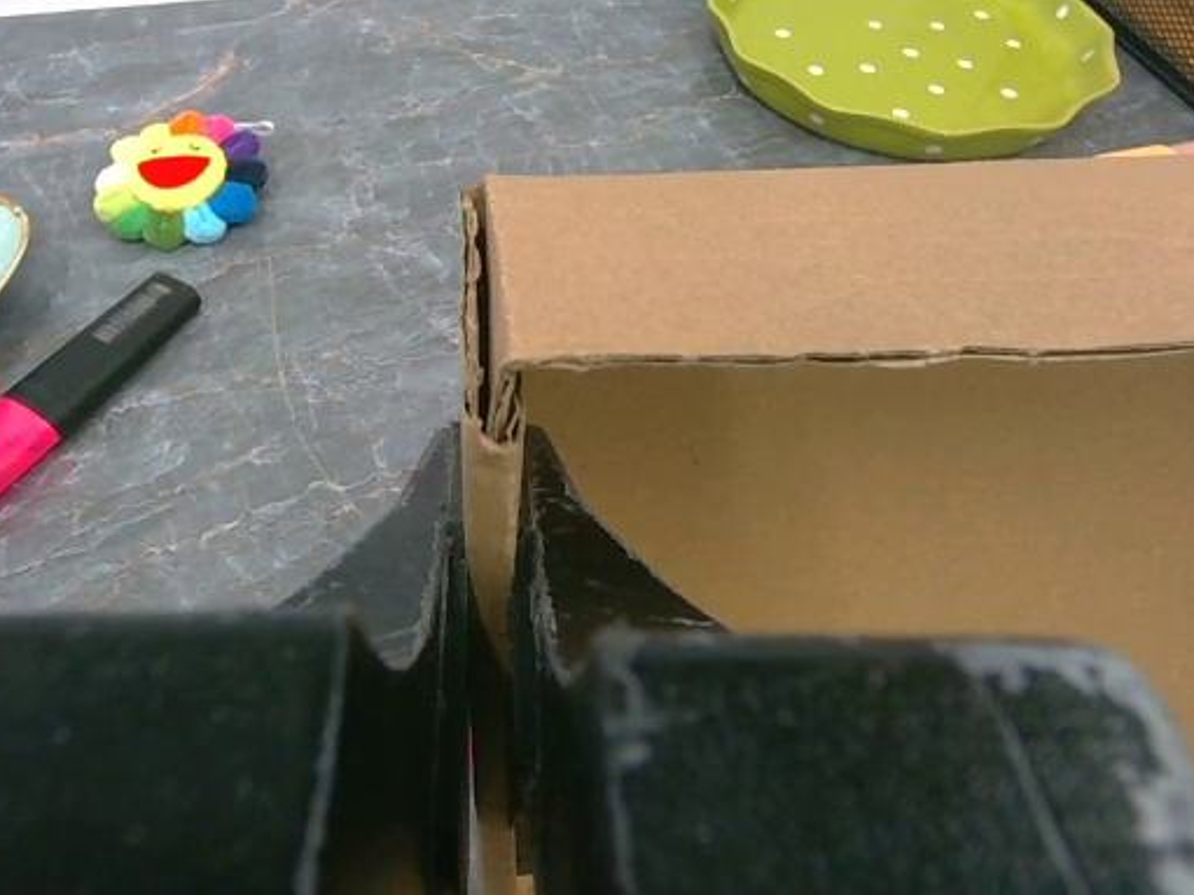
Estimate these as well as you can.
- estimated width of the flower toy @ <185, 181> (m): 0.066
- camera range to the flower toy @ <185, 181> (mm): 375
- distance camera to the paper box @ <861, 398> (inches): 6.8
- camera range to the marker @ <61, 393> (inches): 12.1
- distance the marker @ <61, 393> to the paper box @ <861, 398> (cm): 25.5
